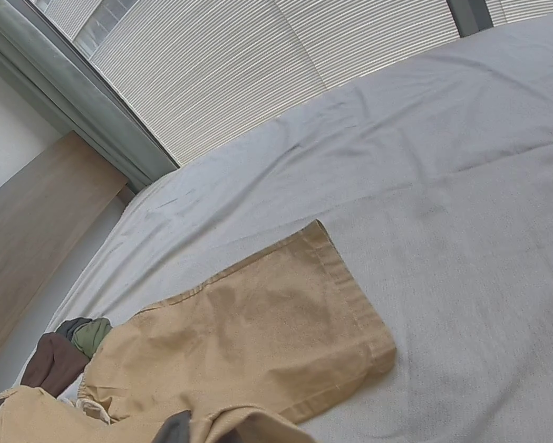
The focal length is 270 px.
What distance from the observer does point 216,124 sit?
116.7cm

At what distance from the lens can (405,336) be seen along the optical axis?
23.6 cm

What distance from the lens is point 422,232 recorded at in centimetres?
32.0

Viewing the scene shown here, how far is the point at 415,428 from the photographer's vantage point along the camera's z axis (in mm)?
171

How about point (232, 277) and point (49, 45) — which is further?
point (49, 45)

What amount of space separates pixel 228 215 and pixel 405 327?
0.427m

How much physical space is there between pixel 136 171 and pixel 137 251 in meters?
0.675

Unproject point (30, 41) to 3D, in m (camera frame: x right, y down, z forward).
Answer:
(-0.943, -0.836, 0.756)

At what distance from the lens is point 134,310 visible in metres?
0.482

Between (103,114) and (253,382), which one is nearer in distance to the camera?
(253,382)

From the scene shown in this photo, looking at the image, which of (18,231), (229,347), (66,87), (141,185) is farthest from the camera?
(141,185)

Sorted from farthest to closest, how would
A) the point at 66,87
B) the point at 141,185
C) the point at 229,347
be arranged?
the point at 141,185 > the point at 66,87 > the point at 229,347

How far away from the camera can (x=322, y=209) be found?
0.444 m

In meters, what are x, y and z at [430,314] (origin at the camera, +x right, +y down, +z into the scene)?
(0.148, 0.079, 0.241)

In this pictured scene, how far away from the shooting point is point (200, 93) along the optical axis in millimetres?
1097

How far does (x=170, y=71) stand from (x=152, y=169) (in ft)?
1.496

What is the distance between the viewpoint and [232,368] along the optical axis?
27.4 centimetres

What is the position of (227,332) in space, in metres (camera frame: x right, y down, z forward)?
(-0.058, 0.140, 0.323)

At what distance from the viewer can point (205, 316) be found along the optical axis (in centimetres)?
36.1

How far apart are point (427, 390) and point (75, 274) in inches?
46.79

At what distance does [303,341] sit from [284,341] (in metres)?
0.023

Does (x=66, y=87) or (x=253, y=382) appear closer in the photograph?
(x=253, y=382)

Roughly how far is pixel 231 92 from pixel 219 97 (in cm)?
5.9
